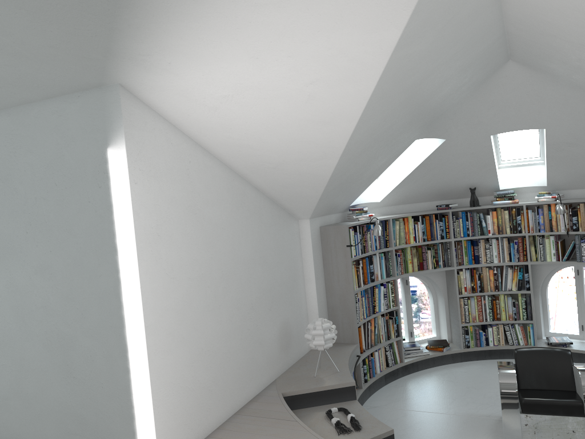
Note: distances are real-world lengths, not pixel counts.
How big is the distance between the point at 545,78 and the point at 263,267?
129 inches

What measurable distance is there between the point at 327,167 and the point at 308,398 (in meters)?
2.10

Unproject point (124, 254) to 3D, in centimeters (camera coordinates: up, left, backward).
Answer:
(-34, 112, -338)

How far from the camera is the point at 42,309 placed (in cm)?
375

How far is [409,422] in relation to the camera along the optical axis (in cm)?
524

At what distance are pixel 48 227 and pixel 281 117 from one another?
6.12ft

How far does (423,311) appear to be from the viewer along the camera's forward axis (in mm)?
26305

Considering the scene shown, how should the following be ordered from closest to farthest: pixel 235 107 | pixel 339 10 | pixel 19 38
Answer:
pixel 339 10
pixel 19 38
pixel 235 107

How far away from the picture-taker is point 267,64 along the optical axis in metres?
2.99

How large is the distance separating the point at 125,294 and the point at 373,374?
12.2ft

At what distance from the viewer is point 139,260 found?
3356 mm

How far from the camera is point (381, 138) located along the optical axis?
4.42 metres

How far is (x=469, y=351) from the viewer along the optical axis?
6787 millimetres

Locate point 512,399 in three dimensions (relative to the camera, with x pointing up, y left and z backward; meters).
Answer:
(-1.75, -1.97, -4.55)

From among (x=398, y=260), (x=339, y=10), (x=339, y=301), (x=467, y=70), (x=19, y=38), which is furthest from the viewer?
(x=398, y=260)

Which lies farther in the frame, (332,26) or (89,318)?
(89,318)

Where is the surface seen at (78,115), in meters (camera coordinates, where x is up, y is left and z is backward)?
(0.61, 1.47, -3.48)

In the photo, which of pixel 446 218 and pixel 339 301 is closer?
pixel 339 301

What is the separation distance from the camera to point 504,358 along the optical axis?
6.75 meters

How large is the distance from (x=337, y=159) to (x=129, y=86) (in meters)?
1.70

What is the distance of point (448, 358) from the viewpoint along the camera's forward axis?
675cm

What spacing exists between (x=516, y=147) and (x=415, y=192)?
44.7 feet

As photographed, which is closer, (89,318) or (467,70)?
(89,318)
